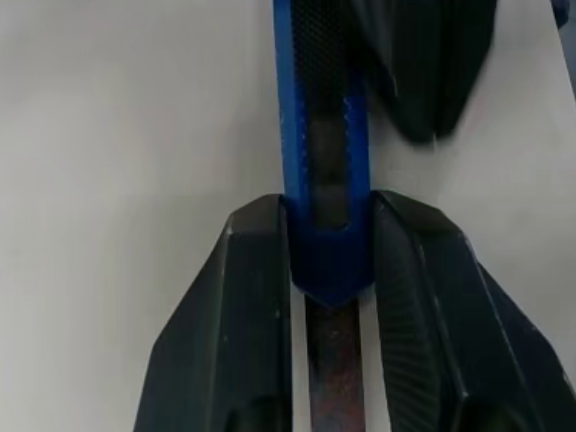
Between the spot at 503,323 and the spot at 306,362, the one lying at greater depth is the spot at 306,362.
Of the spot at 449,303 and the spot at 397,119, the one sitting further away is the spot at 397,119.
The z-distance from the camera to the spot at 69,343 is eleven centimetres.
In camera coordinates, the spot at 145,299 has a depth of eleven centimetres.
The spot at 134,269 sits eleven centimetres from the camera.
